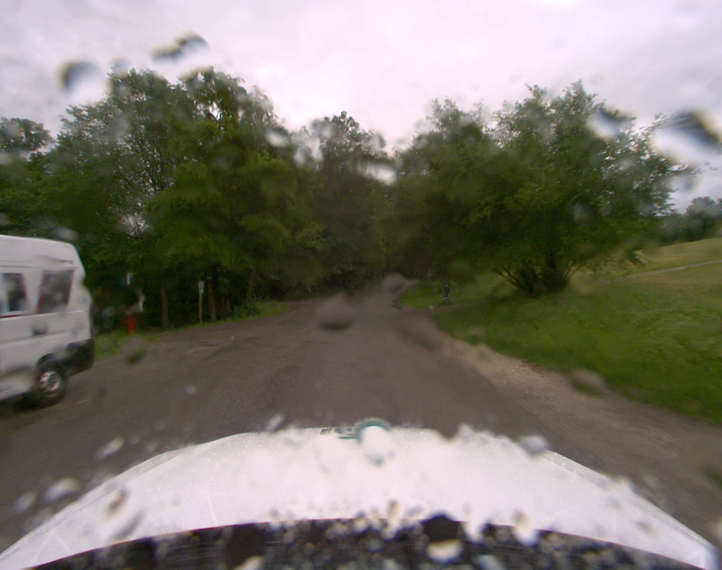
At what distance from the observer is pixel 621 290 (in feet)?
34.5

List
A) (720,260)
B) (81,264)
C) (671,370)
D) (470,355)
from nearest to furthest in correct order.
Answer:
(671,370) → (81,264) → (470,355) → (720,260)

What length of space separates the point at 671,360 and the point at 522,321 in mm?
4218

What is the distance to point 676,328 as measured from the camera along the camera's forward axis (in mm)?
6849

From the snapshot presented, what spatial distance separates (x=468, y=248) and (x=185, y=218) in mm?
13231

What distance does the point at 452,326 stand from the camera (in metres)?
12.6

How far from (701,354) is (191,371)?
8.04 m

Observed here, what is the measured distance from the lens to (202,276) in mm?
20120

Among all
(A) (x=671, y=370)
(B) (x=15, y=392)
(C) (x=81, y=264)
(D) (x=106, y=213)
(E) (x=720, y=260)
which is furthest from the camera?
(D) (x=106, y=213)

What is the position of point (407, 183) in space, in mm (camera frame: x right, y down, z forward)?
(1378, -3024, 12060)

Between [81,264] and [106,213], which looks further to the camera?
[106,213]

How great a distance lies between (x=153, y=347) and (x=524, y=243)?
1044cm

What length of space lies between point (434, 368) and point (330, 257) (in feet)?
106

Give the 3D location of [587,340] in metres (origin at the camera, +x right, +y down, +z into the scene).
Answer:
(4.34, 1.06, 7.89)

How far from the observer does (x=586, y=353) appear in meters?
7.49

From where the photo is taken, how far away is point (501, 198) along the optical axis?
12.9 meters

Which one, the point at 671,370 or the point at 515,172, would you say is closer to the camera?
the point at 671,370

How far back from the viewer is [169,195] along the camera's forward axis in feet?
57.8

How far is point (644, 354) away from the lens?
6.56 meters

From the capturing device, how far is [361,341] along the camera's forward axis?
982cm

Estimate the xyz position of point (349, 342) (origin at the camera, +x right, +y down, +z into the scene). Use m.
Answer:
(-0.30, 1.38, 9.79)

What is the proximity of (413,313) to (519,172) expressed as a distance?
26.9 ft

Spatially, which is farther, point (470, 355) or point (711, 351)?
point (470, 355)
